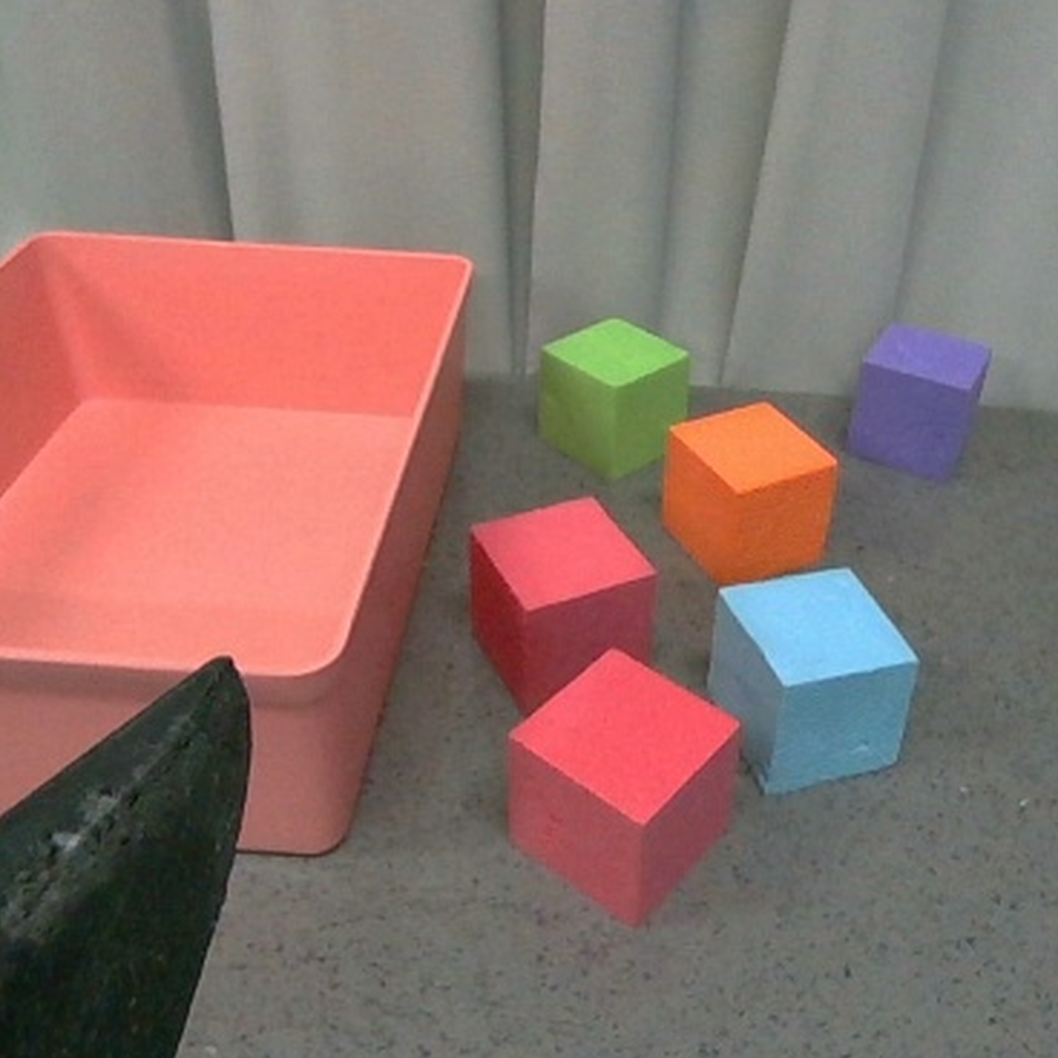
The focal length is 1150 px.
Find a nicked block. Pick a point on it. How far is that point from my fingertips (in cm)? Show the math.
Where the fingertips would meet: at (730, 702), depth ≈ 10.2 cm
Nicked block: at (625, 763), depth ≈ 38.4 cm
Ahead = object depth − fingertip depth = 38.4 − 10.2 = 28.2 cm
Right of the fingertips ≈ -0.6 cm
Down from the fingertips ≈ 7.2 cm
Distance = √(ahead² + right² + down²) = √(28.2² + (-0.6)² + 7.2²) = 29.1 cm
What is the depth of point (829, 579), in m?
0.47
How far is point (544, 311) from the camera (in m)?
0.70
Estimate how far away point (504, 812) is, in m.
0.44
